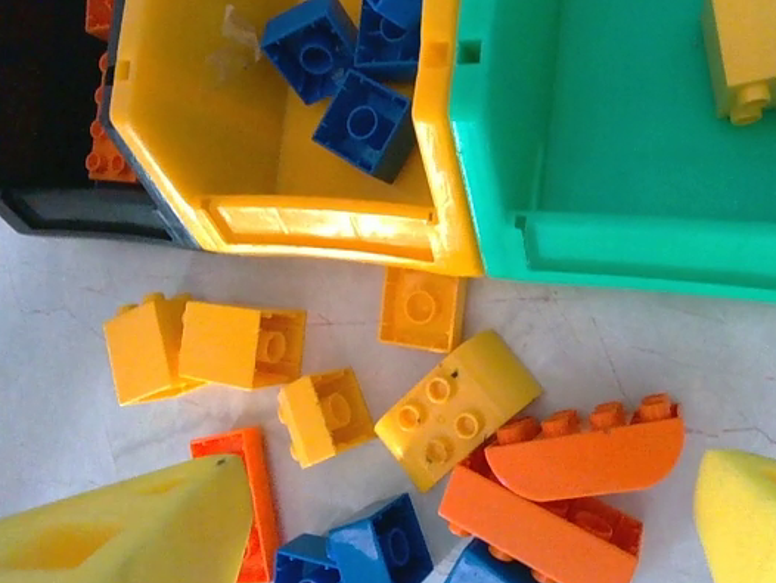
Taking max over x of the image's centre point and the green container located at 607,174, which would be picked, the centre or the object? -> the object
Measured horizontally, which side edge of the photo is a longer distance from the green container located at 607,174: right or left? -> left
